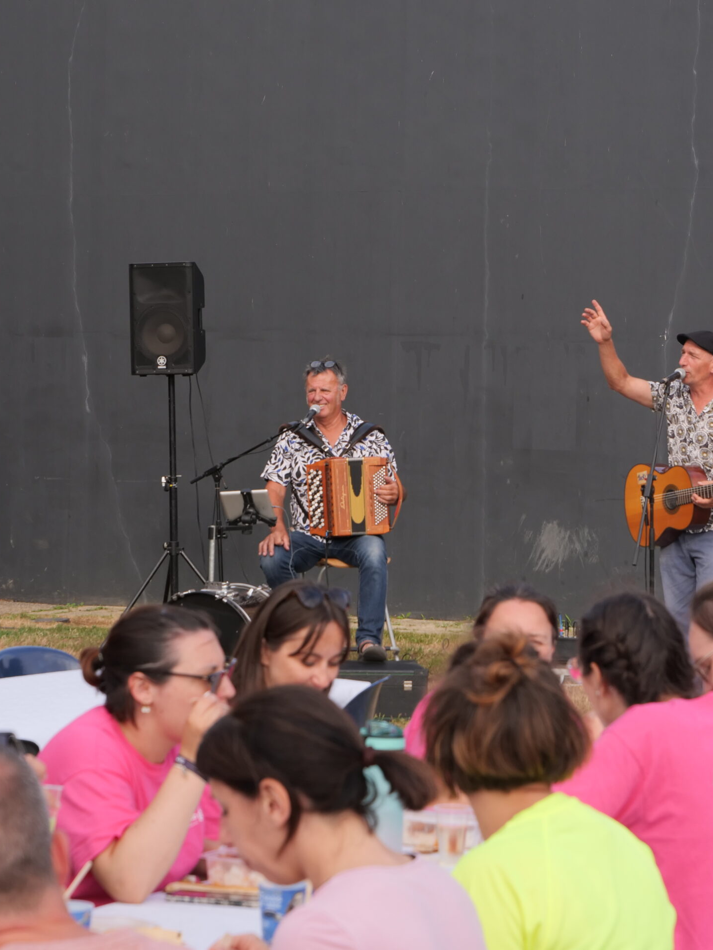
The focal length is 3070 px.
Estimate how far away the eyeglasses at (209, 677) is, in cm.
522.5
